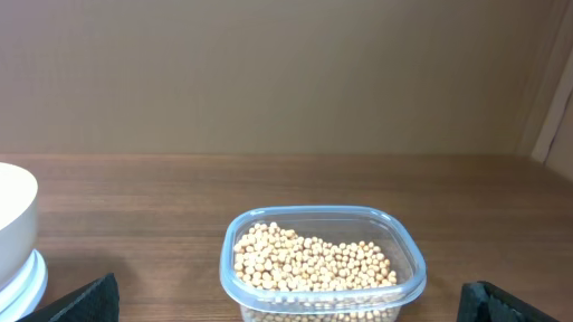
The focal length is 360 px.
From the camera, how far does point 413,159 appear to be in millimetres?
647

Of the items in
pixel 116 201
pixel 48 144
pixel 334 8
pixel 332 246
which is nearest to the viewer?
pixel 332 246

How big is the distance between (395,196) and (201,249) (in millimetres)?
285

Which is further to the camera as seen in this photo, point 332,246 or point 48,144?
point 48,144

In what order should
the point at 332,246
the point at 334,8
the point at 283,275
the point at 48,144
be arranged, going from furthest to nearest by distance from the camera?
the point at 48,144 > the point at 334,8 > the point at 332,246 > the point at 283,275

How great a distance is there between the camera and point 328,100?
61.0 centimetres

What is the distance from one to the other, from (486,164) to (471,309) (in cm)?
63.2

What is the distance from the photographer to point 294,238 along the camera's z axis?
1.104 ft

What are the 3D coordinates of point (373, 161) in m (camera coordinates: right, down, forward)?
(0.152, 0.001, 0.629)

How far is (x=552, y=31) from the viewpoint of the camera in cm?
58.7

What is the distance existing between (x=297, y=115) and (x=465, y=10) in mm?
312

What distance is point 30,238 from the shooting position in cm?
29.9

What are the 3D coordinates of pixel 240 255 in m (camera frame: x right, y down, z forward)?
(-0.036, 0.075, 0.289)

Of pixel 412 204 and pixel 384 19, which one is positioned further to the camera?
pixel 384 19

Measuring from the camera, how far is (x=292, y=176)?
1.864 ft

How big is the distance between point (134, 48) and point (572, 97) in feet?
2.37

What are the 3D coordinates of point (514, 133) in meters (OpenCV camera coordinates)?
(0.427, -0.051, 0.664)

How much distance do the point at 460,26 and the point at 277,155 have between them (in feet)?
1.20

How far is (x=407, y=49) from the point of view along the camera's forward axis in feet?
1.91

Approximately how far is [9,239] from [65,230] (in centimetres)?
16.5

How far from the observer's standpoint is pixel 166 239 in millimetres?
414

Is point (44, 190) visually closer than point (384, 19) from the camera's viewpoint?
Yes

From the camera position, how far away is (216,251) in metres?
0.40
